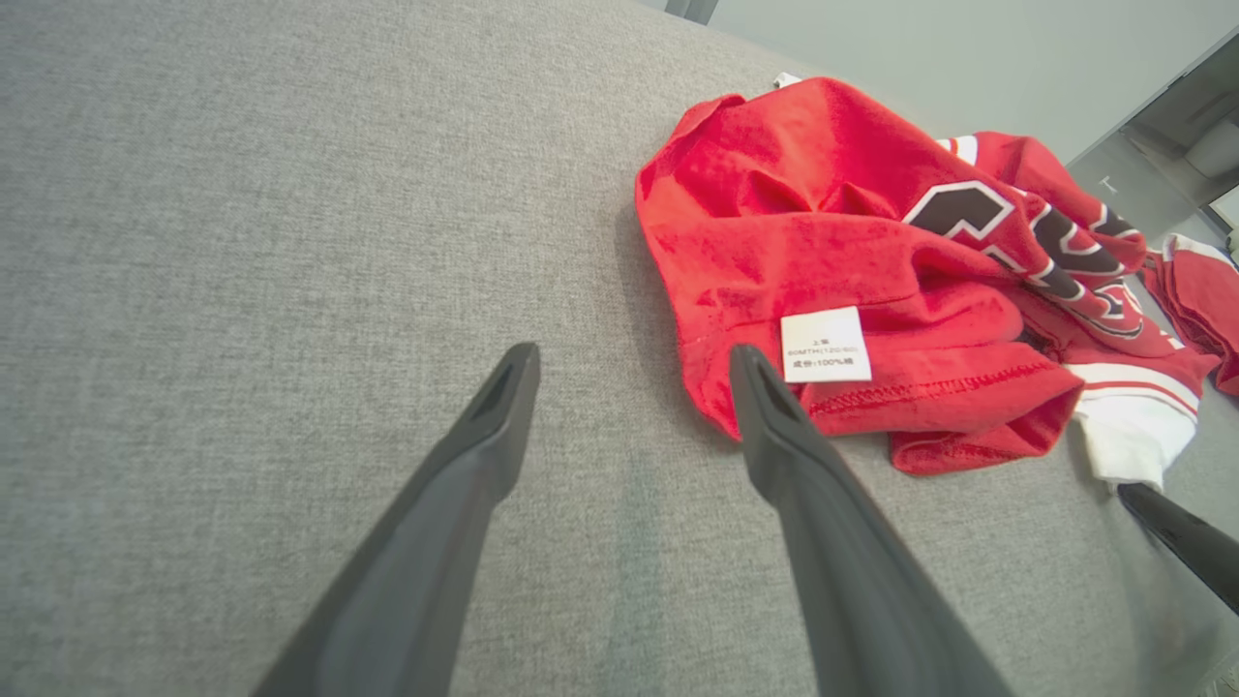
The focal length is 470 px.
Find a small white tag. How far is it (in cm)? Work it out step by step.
Pixel: (824, 340)
Endpoints: (782, 353), (863, 343)
Apparent size = sqrt((863 - 782)^2 + (353 - 343)^2) = 82 px
Actual size: about 2.5 cm
Distance from the camera = focal length * actual size / apparent size = 470 * 2.5 / 82 = 14.3 cm
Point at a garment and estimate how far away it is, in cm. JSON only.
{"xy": [801, 158], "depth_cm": 20.1}
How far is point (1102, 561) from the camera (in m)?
0.20
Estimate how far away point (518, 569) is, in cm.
11.5
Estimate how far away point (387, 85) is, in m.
0.18
